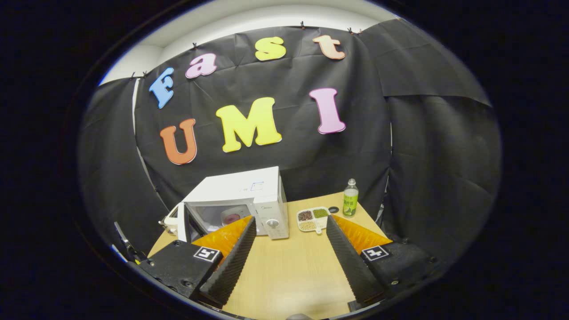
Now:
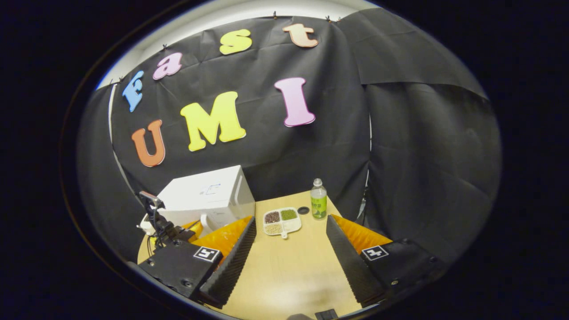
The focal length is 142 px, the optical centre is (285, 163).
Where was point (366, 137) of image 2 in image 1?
[387, 146]
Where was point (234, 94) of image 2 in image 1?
[271, 100]
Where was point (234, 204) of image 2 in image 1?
[278, 200]
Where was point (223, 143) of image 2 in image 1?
[259, 146]
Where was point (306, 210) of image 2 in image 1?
[336, 209]
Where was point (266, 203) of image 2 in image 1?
[298, 203]
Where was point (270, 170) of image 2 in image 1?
[302, 173]
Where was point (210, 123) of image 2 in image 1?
[246, 126]
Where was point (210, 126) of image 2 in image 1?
[246, 128]
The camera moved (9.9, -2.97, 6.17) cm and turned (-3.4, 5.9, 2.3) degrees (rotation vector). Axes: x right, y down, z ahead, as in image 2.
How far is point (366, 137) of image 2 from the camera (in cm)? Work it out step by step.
Match in image 1: (387, 146)
Lens distortion: too large to triangulate
Estimated depth ≈ 77.2 cm
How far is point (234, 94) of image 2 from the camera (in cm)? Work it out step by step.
Match in image 1: (271, 100)
Lens distortion: too large to triangulate
Estimated depth ≈ 61.9 cm
